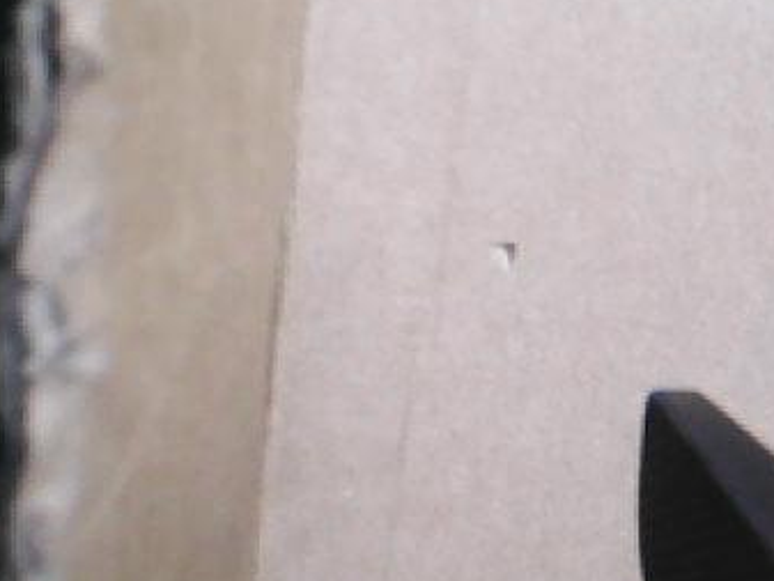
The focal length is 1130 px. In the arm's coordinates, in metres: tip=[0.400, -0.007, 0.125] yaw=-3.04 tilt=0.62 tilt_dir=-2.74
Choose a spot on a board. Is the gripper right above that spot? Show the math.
Board: at (625, 33)
Spot straight below the gripper: (186, 349)
Error right in the picture ≈ 0.090 m
Error up in the picture ≈ 0.041 m
Picture right, in the arm's axes = (cos(yaw), sin(yaw)) = (cos(-3.04), sin(-3.04)) = (-0.995, -0.101)
Picture up, in the arm's axes = (-sin(yaw), cos(yaw)) = (0.101, -0.995)
Move = error right × picture right + error up × picture up = 0.090 × (-0.995, -0.101) + 0.041 × (0.101, -0.995) = (-0.085, -0.050) m
Target = tip + move = (0.400, -0.007) + (-0.085, -0.050) = (0.315, -0.057) m
Distance to move = √((-0.085)² + (-0.050)²) = 0.099 m
Lined up (within 0.02 m)? 0.099 ≥ 0.02, so no
